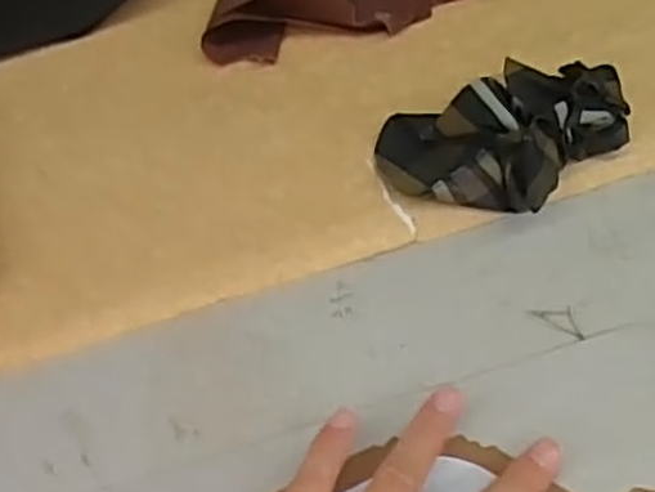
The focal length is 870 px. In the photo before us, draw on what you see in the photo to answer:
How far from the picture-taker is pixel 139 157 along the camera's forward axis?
1.427 ft

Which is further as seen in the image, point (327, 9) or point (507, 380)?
point (327, 9)

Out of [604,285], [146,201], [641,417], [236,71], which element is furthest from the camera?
[236,71]

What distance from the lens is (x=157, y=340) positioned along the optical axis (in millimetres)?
372

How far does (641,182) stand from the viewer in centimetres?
41.0

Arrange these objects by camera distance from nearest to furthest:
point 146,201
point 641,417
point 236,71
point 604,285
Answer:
point 641,417 → point 604,285 → point 146,201 → point 236,71

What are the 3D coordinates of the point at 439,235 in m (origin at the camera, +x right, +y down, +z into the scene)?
(0.051, -0.005, 0.398)

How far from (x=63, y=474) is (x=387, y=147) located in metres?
0.205

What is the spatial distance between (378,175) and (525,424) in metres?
0.138

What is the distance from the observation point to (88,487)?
0.337m

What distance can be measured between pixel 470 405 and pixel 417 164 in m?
0.125

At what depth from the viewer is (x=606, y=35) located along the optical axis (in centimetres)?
47.0

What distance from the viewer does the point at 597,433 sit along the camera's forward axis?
1.101 ft

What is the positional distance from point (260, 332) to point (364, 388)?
0.169ft

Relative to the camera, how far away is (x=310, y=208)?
1.329 feet

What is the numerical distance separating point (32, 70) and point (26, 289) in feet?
0.476

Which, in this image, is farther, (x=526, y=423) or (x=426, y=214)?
(x=426, y=214)

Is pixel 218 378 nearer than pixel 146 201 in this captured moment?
Yes

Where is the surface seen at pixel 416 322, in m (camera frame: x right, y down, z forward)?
(0.038, 0.033, 0.371)

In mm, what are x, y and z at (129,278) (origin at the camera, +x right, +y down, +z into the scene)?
(-87, 15, 390)

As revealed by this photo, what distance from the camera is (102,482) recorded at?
1.107 feet

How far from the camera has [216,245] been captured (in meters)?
0.398

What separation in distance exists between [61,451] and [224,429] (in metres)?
0.064
